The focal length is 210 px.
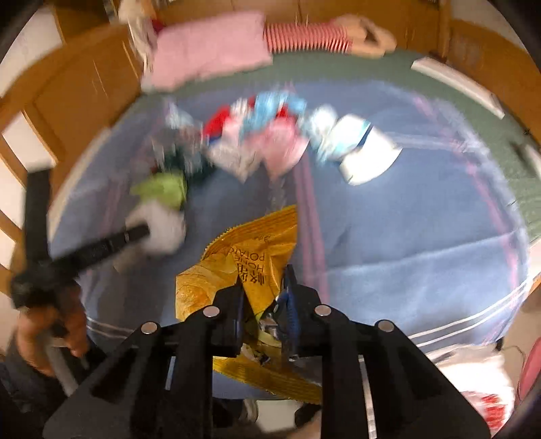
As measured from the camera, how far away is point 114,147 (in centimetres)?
46.3

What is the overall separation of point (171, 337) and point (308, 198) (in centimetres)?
22.5

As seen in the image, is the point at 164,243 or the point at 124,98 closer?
the point at 164,243

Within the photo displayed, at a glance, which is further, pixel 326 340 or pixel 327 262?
pixel 327 262

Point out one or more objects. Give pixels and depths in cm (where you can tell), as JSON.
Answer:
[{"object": "blanket", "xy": [405, 236], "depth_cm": 20.8}, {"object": "yellow potato chip bag", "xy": [243, 256], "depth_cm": 11.1}, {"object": "red-printed white bag", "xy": [479, 391]}]

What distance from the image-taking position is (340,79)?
1.545 ft

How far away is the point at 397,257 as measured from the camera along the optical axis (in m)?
0.198

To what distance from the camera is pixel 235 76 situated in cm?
58.3

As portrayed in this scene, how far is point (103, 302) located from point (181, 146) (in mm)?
278

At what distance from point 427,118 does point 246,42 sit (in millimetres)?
720

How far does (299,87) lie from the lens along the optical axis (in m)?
0.455

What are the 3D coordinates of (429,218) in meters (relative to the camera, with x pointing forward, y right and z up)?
(0.213, 0.212, 0.000)

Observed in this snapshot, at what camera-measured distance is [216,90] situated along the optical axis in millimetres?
530

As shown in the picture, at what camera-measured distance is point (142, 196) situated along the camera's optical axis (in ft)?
0.852

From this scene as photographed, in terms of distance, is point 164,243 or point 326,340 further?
point 164,243

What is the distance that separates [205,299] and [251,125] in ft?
0.741

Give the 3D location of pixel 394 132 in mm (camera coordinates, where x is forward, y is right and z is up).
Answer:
(312, 235, 162)

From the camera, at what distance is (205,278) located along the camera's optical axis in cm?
11.1
